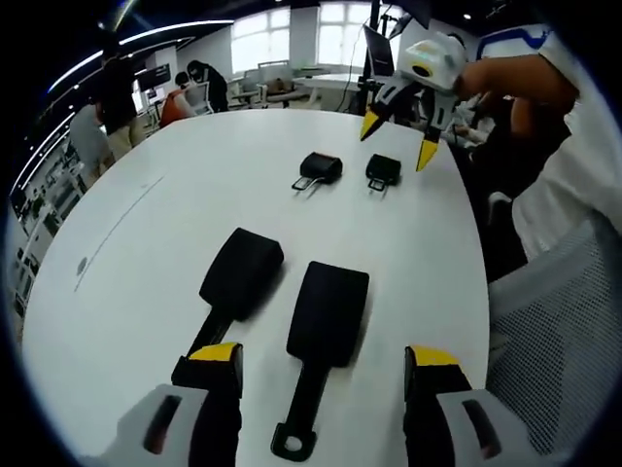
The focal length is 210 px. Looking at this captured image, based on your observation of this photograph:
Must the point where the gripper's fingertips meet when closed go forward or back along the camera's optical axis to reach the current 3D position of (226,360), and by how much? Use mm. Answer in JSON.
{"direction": "back", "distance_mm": 34}

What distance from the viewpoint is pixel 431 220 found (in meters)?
0.242

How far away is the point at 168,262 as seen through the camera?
0.625 feet

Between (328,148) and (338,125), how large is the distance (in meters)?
0.163

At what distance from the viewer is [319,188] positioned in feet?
0.887

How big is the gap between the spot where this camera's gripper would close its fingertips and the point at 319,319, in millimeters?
22

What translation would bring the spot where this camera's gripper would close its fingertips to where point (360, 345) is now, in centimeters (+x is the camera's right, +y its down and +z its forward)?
(2.8, 1.9, 3.4)

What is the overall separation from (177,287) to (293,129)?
414mm

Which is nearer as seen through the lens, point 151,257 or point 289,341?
point 289,341

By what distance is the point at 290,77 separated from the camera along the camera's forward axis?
2484 millimetres

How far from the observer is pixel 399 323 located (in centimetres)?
16.0

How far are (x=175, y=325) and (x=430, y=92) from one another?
1.367ft

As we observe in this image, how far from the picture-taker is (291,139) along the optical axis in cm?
38.1

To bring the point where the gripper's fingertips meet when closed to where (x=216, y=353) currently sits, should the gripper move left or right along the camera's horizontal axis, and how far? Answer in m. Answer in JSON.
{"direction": "left", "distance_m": 0.057}

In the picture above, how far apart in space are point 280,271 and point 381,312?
9.9cm

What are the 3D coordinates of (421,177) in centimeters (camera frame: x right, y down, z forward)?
(17.2, -12.0, 30.7)

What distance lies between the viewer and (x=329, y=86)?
148.1cm

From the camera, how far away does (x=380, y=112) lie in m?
0.235

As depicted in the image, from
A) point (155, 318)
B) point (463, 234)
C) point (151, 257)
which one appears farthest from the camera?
point (463, 234)

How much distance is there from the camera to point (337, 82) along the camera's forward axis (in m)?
1.422

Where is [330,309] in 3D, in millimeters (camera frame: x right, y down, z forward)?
(7, 43, 137)

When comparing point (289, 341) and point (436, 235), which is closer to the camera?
point (289, 341)

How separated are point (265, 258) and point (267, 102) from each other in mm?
2931

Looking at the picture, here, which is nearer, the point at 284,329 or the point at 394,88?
the point at 284,329

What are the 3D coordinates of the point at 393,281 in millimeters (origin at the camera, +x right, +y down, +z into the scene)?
(69, 32, 186)

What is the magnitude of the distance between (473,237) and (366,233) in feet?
0.523

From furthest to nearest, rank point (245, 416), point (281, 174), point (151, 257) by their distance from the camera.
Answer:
point (281, 174) → point (151, 257) → point (245, 416)
